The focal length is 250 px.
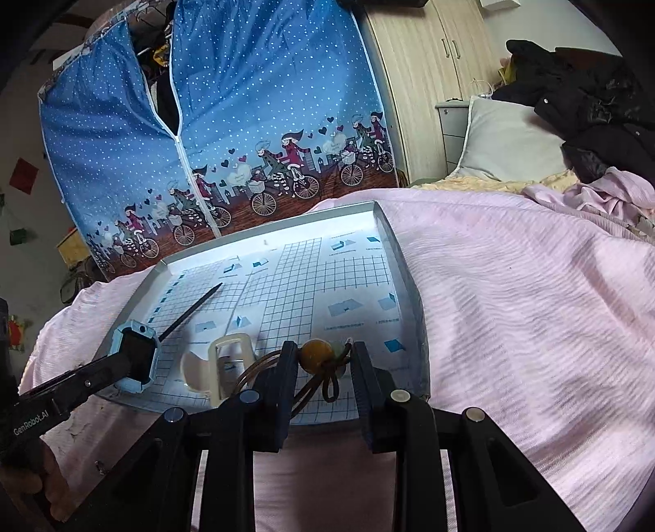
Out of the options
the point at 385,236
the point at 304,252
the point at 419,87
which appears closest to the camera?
the point at 385,236

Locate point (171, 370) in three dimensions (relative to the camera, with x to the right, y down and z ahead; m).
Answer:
(-0.149, 0.083, 0.204)

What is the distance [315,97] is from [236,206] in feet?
1.65

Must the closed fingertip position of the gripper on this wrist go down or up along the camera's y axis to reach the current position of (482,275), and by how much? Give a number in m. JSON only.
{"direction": "up", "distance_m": 0.044}

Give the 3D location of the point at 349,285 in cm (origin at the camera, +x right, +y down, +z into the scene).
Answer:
(2.4, 0.1, 23.0)

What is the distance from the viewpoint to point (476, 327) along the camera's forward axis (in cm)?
14.6

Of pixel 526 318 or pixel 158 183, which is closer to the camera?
pixel 526 318

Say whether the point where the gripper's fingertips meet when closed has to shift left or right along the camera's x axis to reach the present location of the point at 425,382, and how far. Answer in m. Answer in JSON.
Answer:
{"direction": "right", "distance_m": 0.049}

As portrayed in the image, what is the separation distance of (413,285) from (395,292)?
44mm

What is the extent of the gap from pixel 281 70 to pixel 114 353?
924 mm

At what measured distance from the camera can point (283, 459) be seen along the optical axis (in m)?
0.12

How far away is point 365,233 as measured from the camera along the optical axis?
29.3 cm

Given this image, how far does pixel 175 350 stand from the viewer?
0.22 metres

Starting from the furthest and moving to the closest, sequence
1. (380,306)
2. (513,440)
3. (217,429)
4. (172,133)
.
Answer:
(172,133), (380,306), (513,440), (217,429)

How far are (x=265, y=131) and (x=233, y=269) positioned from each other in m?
0.67

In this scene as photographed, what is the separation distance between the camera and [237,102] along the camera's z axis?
66.4cm

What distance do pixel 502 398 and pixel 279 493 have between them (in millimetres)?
140

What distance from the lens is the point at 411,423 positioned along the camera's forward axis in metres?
0.06

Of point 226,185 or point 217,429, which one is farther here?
point 226,185

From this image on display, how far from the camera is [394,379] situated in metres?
0.15

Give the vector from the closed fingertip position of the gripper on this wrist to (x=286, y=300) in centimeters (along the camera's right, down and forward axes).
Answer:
(-3.6, -2.1, 10.9)

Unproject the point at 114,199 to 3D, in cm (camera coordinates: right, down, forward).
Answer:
(-89.4, -36.9, 75.3)

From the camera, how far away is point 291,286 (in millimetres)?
252

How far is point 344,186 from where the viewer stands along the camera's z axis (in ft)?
3.03

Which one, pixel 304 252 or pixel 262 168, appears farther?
pixel 262 168

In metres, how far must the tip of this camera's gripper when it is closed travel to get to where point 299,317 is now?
0.09

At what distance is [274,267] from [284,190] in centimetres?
68.1
